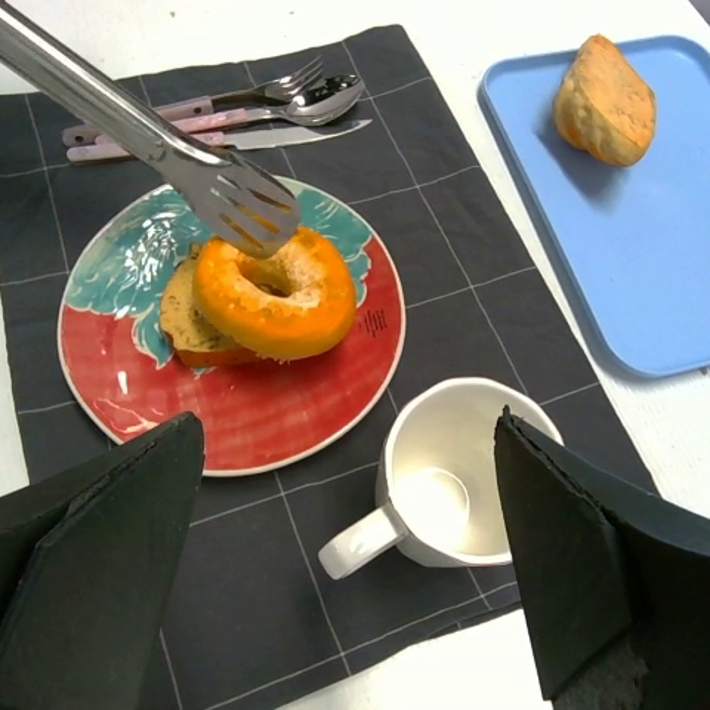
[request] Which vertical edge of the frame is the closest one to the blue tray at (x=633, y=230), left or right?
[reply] Right
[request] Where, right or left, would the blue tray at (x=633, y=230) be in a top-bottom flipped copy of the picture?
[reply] Right
